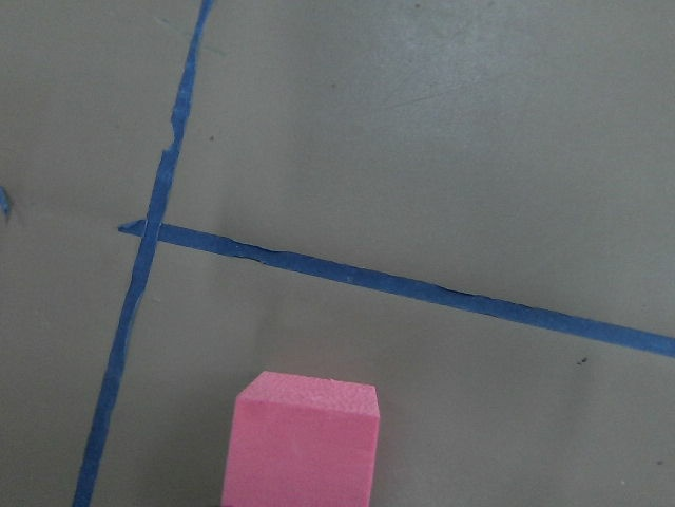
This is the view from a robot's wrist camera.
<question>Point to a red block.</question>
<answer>(304, 438)</answer>
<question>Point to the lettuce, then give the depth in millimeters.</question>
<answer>Not in view</answer>
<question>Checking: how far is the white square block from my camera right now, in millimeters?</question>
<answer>Not found</answer>
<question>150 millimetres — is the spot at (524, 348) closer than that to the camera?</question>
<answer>No</answer>
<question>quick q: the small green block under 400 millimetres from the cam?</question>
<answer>Not found</answer>
